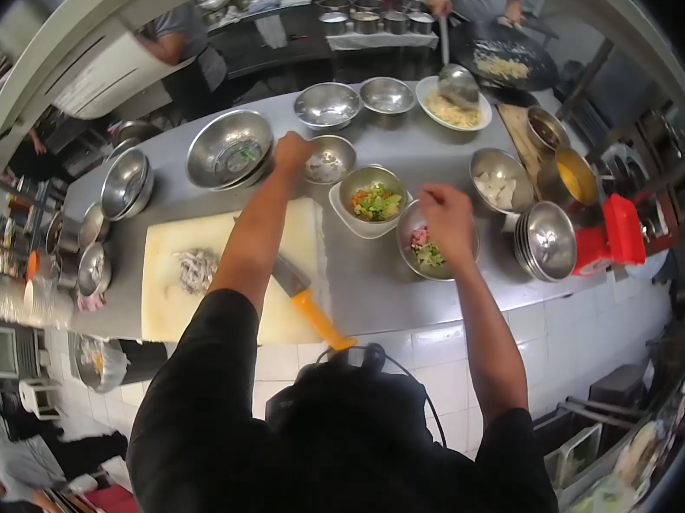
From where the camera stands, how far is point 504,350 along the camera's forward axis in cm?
28.9

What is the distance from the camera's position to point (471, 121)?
58.2 cm

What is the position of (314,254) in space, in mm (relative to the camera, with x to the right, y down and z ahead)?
(-57, -4, 541)

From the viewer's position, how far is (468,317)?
33.5 cm

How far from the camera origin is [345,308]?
22.35 inches

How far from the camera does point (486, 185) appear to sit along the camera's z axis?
21.50 inches

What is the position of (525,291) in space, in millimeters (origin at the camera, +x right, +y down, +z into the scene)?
(427, 79, 506)

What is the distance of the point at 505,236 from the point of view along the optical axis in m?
0.575

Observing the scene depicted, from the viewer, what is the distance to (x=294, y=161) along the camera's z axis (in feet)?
1.529

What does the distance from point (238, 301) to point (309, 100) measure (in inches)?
22.38

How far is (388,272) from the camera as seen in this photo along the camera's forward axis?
563 millimetres

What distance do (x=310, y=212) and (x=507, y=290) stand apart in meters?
0.471

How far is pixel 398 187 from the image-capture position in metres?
0.538

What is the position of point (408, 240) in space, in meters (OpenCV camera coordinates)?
(0.136, -0.033, 0.535)

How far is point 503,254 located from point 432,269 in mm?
210

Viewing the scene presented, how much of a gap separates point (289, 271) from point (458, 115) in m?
0.569
